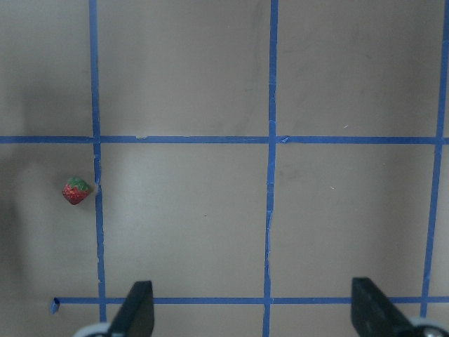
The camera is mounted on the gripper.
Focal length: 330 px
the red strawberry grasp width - 3.1 centimeters
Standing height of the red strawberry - 2.9 centimeters
